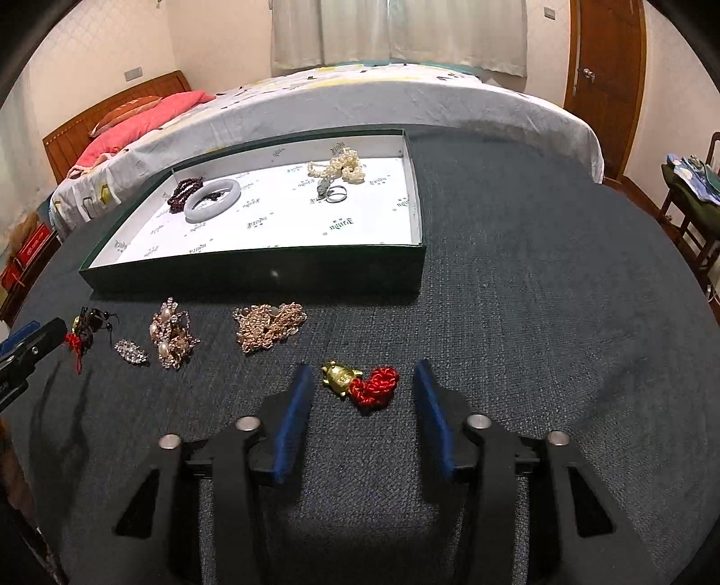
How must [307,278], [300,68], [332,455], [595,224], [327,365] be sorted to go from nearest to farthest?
[332,455] < [327,365] < [307,278] < [595,224] < [300,68]

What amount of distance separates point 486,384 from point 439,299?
0.057 metres

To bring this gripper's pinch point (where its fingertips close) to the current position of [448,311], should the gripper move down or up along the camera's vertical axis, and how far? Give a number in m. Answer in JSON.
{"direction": "up", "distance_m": 0.031}

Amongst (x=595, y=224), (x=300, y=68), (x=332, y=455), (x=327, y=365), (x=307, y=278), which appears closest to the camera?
(x=332, y=455)

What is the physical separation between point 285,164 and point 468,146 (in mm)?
264

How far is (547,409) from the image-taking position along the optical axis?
10.6 cm

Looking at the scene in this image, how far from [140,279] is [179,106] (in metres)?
1.546

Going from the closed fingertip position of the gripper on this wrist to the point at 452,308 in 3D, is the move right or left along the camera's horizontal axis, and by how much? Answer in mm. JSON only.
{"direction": "right", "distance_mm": 49}

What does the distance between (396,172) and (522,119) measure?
357 mm

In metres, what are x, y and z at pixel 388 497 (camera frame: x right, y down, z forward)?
(0.010, 0.080, 0.092)

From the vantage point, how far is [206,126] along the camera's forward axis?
46.2cm

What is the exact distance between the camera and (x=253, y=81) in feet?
4.610

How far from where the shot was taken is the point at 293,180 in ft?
0.876

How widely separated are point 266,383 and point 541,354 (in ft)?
0.482

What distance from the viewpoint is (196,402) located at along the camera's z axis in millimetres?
123

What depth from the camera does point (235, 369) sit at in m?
0.135

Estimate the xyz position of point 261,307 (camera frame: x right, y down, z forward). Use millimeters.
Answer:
(-59, 3, 154)

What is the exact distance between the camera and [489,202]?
8.84 inches

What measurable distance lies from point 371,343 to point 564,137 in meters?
0.573

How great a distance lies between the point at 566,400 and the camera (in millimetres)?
107

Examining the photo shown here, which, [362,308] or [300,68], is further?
[300,68]

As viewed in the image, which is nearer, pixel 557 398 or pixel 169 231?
pixel 557 398

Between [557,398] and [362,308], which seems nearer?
[557,398]

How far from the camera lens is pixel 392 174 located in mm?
256

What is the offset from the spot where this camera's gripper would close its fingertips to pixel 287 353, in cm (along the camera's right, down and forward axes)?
(-4.1, -0.9, 1.1)

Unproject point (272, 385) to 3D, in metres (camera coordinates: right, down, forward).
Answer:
(-0.045, 0.042, 0.129)

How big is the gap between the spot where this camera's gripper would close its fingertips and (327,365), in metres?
0.020
